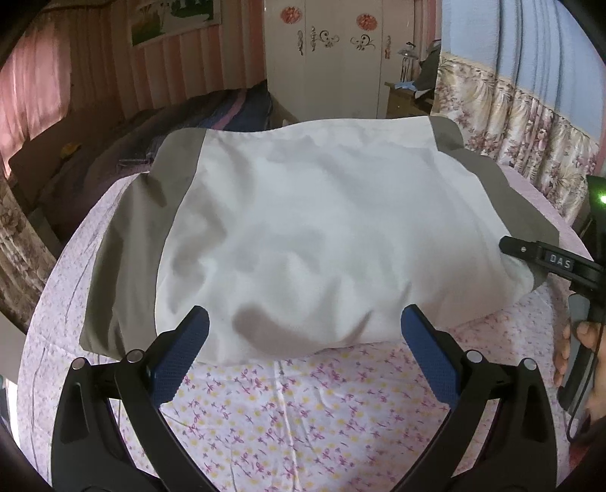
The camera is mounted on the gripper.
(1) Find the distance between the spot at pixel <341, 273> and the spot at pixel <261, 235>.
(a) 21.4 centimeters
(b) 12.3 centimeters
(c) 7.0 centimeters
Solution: (c)
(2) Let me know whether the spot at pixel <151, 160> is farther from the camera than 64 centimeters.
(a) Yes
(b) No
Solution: (a)
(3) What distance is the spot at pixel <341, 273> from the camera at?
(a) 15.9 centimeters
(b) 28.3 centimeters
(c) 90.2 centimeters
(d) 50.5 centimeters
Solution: (a)
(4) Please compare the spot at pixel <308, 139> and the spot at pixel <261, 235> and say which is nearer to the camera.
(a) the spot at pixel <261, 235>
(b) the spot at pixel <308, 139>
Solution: (a)
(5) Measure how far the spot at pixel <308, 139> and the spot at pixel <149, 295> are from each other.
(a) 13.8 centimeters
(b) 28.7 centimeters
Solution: (b)
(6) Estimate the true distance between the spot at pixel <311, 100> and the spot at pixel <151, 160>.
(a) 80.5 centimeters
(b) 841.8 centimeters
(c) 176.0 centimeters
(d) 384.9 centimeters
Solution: (c)
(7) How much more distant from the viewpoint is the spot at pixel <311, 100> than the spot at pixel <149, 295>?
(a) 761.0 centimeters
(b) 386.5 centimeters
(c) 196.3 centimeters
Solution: (c)
